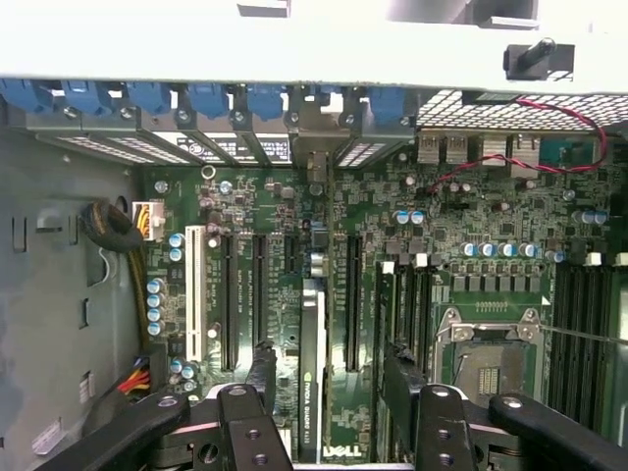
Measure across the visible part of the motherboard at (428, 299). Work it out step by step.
Real span ≈ 30.9 cm
Edge pixels: (150, 325), (611, 282)
Apparent span = √((611 − 150)² + (325 − 282)²) = 463 px
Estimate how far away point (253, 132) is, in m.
0.147
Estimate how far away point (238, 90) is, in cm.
13.7
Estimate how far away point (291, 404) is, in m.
0.260
